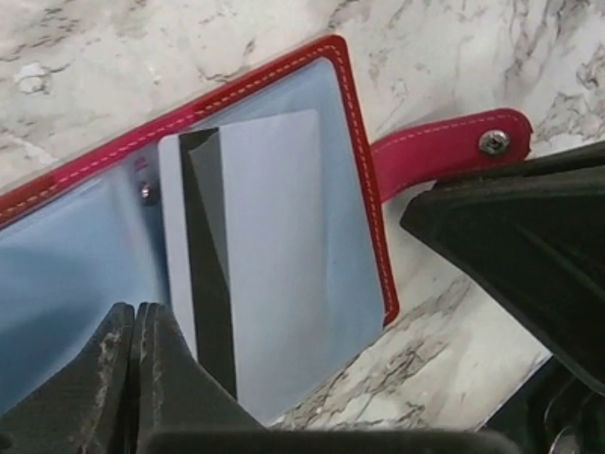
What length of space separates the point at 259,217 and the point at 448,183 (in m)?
0.079

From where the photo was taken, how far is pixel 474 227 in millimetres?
214

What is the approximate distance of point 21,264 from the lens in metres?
0.141

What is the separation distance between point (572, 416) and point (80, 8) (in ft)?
1.025

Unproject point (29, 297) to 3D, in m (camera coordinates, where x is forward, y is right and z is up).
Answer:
(0.143, -0.063, -0.016)

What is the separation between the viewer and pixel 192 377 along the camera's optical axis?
0.315ft

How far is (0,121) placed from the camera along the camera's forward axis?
13.9 cm

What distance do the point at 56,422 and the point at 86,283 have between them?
0.082m

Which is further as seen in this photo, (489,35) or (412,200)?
(489,35)

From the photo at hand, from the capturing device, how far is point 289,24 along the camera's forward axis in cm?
19.4

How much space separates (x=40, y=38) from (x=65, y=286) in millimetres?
58

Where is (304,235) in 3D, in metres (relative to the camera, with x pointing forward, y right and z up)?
(0.197, 0.000, -0.002)

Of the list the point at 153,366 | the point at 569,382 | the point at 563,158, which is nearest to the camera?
the point at 153,366

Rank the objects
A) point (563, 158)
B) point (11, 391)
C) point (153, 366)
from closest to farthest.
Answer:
point (153, 366) → point (11, 391) → point (563, 158)

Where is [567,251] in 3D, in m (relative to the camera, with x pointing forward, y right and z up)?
(0.200, 0.072, -0.007)

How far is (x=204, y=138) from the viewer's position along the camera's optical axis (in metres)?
0.163

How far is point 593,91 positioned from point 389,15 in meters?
0.143

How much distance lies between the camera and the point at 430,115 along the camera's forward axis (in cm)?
24.6

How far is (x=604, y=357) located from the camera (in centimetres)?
19.7

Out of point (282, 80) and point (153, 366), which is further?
point (282, 80)

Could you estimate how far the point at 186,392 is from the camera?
0.089 meters

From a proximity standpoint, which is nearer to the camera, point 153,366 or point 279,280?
point 153,366

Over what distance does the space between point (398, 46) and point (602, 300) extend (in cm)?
9.9
